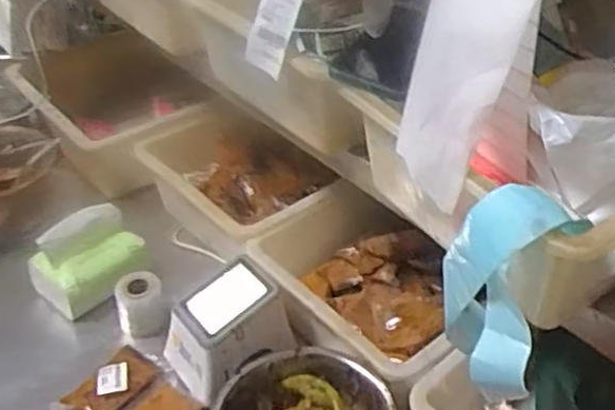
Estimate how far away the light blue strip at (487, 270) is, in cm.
51.3
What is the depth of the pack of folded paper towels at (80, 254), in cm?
93.0
